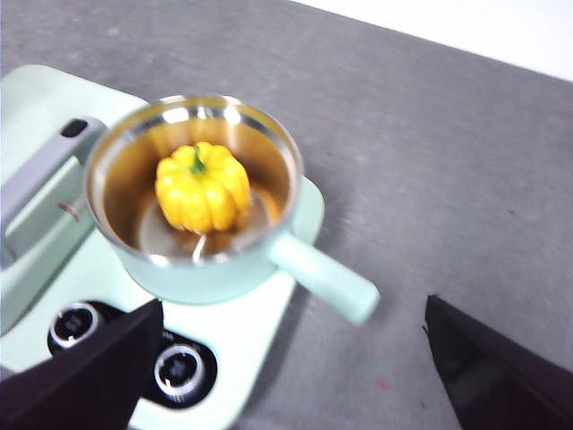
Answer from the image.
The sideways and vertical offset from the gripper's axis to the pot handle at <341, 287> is 1.3in right and 3.0in down.
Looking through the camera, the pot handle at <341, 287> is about 11.0in away.
